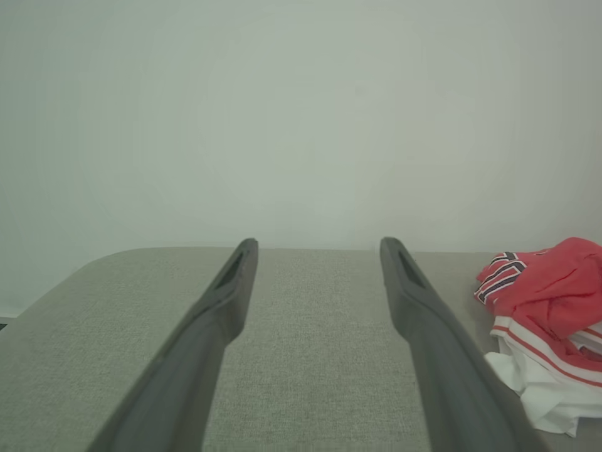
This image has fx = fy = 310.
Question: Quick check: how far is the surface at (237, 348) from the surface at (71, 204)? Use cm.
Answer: 56.5

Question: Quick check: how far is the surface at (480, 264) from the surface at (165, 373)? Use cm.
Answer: 48.9

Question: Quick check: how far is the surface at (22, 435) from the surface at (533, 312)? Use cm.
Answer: 41.6

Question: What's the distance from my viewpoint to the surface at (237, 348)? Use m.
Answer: 0.281

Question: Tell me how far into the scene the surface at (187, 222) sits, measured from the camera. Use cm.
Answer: 64.4

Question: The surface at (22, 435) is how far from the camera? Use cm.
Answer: 21.2

